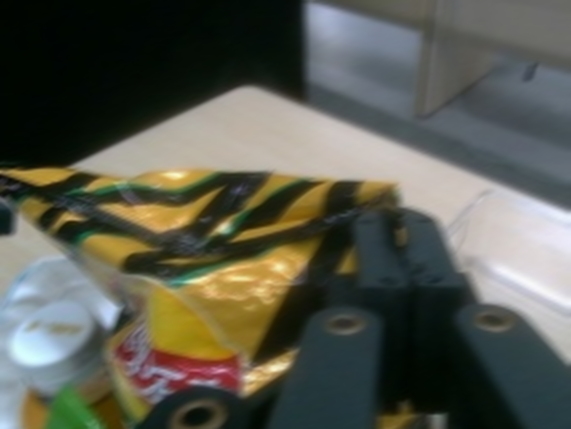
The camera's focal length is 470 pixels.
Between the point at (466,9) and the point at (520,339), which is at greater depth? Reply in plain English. the point at (466,9)
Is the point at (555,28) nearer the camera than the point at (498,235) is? No.
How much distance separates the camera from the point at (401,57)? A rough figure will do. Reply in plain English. Depth: 2.2 m.
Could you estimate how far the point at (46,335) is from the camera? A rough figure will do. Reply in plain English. Close to 0.2 m.
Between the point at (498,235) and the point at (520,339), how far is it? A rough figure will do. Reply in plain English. Roughly 0.4 m in a straight line.
